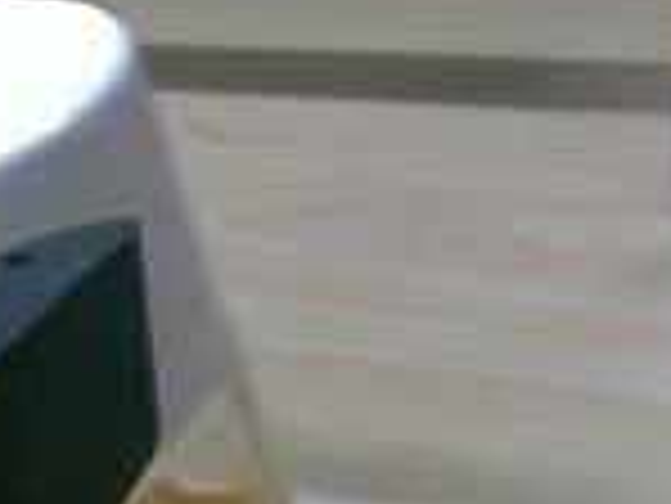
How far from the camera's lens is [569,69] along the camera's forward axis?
0.491 m

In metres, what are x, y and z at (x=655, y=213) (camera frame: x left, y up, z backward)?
(-0.127, 0.015, -0.377)

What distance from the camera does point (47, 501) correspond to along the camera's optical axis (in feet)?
0.274

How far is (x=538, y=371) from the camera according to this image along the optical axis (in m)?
0.318

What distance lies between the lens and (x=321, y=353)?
1.143 ft

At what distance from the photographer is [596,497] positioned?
271 millimetres

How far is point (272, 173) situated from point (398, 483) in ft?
0.657

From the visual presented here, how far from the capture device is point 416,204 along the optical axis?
0.416 meters

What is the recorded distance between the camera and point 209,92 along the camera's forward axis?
53.9cm

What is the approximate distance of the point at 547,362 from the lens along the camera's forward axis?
32.2 cm

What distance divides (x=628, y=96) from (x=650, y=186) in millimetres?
81

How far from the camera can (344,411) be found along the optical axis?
0.321 metres

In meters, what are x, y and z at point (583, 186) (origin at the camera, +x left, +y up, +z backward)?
(-0.104, 0.027, -0.402)

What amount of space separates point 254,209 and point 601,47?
211 mm

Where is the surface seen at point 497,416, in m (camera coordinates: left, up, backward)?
(-0.051, -0.051, -0.306)
